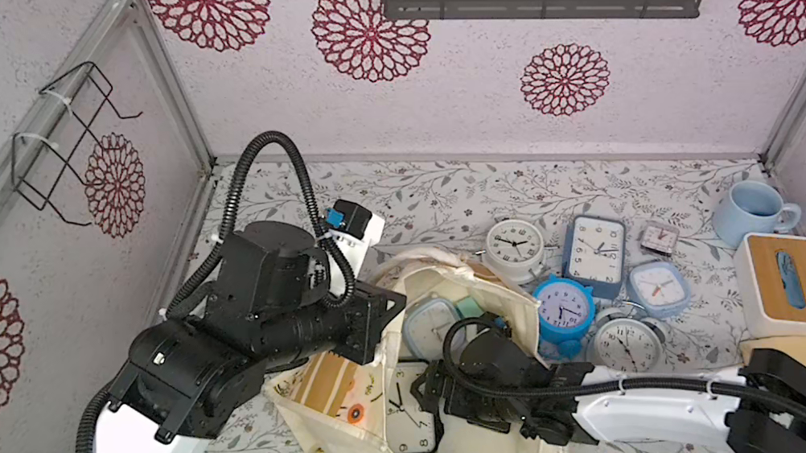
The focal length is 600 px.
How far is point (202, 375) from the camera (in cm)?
41.9
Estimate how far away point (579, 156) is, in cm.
126.3
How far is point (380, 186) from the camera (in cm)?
119.4
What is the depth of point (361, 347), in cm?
55.2
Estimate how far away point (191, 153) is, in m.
1.23
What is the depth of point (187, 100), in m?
1.15
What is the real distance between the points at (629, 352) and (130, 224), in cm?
84.5
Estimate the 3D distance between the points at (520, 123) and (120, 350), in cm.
91.5
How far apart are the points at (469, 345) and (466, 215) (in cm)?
46.5
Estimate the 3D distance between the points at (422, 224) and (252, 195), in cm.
34.8
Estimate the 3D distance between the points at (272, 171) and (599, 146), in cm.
68.2
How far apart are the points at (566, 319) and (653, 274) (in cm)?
18.4
